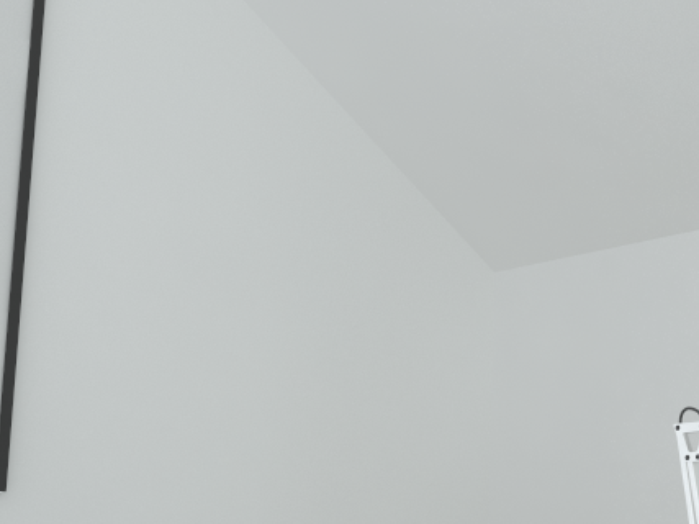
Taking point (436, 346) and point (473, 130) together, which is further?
point (436, 346)

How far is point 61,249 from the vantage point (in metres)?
2.72

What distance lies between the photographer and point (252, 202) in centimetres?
299

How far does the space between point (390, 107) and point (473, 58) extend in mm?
299

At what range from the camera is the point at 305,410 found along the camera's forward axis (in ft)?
9.81

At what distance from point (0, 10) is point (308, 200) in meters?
0.72

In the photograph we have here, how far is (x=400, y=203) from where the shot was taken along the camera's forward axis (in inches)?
127

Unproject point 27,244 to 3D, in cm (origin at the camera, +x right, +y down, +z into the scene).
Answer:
(-57, -3, 268)

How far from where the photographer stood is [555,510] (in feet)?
10.1

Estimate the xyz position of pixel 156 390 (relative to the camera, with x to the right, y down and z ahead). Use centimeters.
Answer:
(-36, 24, 279)

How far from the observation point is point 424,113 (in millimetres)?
3052

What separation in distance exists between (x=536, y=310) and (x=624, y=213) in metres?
0.37

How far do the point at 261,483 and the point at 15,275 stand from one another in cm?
63

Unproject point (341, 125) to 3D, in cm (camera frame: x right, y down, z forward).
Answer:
(-1, -29, 316)

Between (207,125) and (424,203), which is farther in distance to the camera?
(424,203)

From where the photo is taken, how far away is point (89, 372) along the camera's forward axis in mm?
2708

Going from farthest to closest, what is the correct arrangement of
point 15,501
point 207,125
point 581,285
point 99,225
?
point 581,285 → point 207,125 → point 99,225 → point 15,501

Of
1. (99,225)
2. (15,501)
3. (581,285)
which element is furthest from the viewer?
(581,285)

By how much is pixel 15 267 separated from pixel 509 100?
0.99 metres

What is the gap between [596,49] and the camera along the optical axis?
2.66 meters

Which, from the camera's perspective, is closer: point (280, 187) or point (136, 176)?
point (136, 176)

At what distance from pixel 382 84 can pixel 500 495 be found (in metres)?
0.95

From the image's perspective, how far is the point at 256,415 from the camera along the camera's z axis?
291cm
